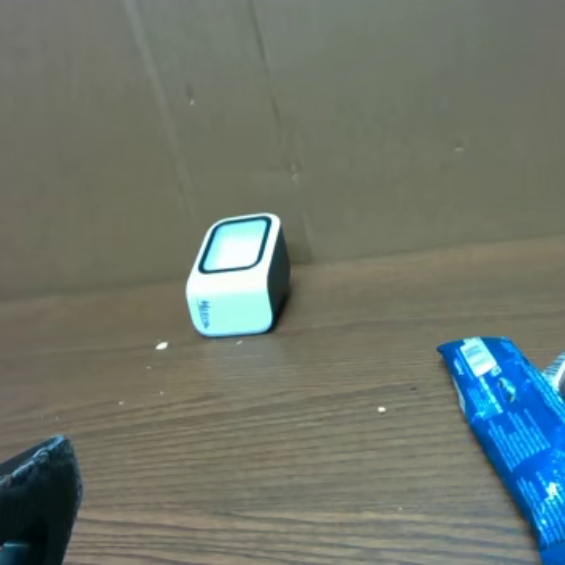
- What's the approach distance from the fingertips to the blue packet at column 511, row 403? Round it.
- 19cm
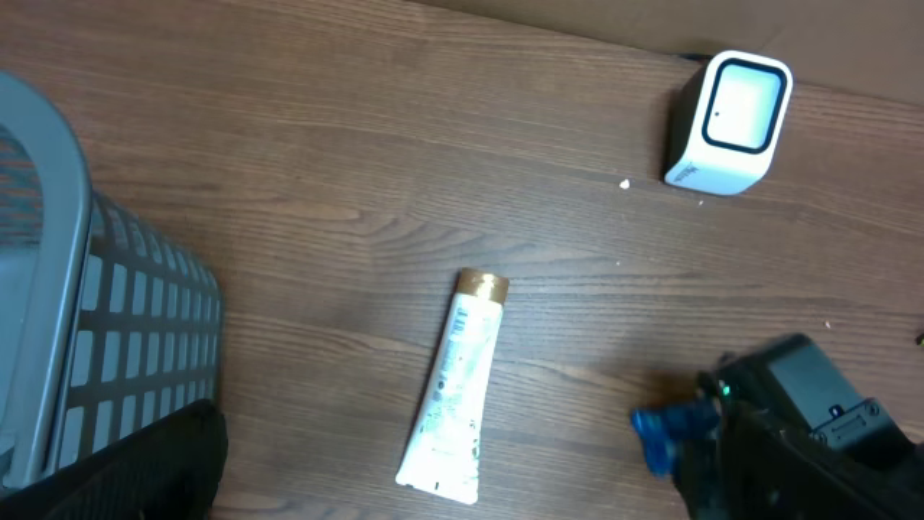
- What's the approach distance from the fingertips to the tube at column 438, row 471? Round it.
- 23cm
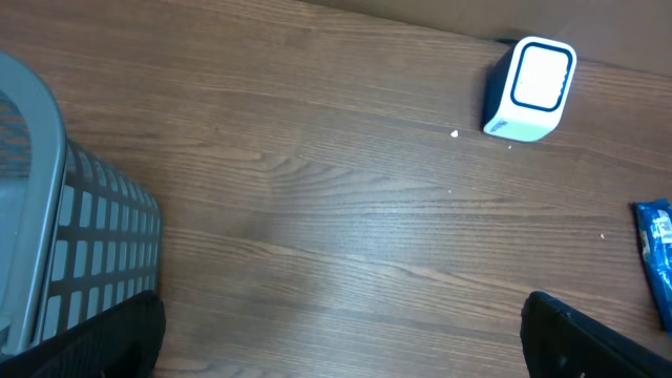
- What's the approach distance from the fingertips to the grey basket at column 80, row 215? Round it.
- 14cm
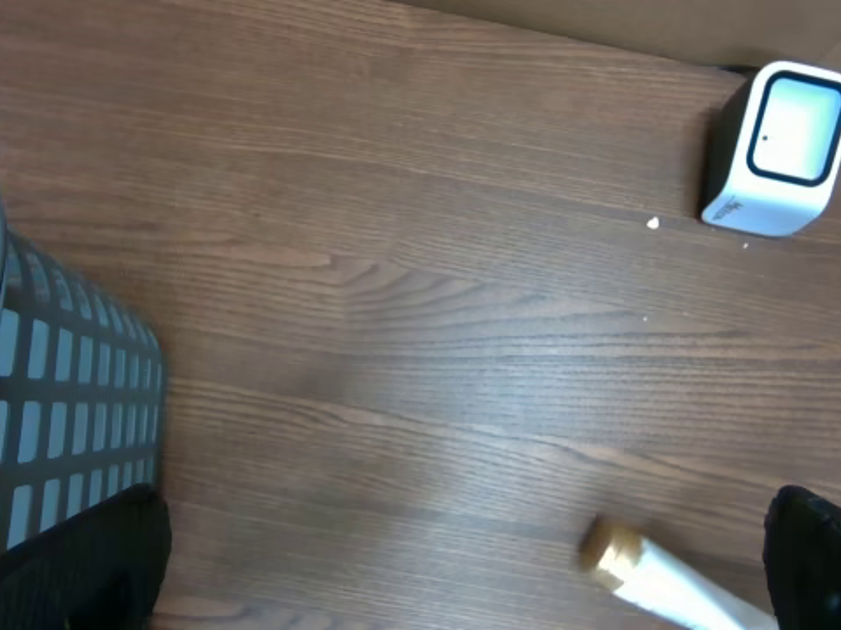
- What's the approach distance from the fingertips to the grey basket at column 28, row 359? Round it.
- 14cm
